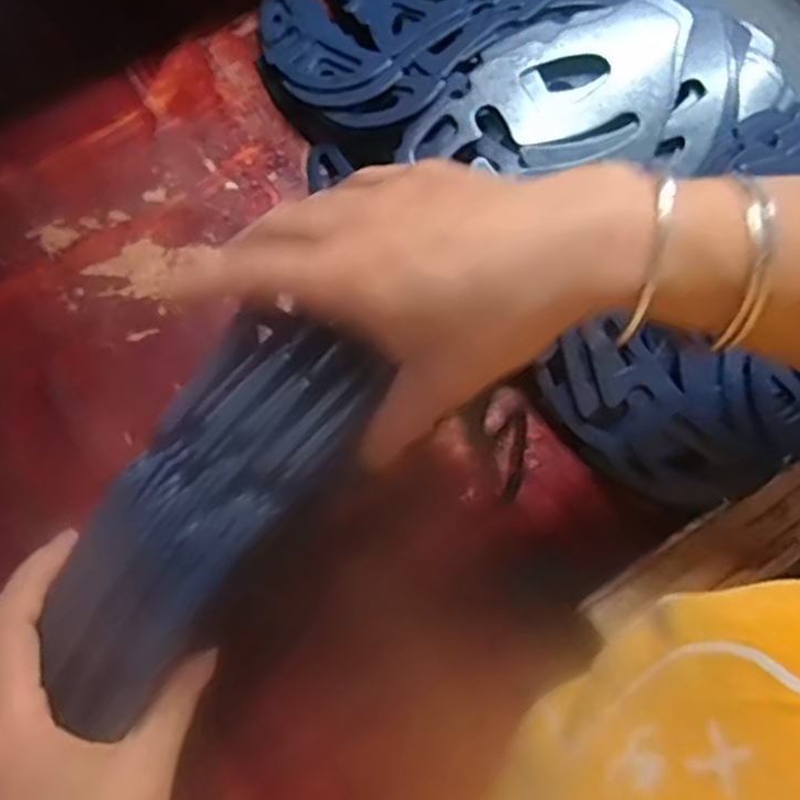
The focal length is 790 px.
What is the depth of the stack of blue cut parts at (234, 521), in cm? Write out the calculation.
Endpoints: (344, 331), (55, 722)
Actual size: about 17.0 cm
Size in the image = sqrt((344 - 55)^2 + (722 - 331)^2) = 486 px
Distance = focal length * actual size / size in the image = 790 * 17.0 / 486 = 27.6 cm
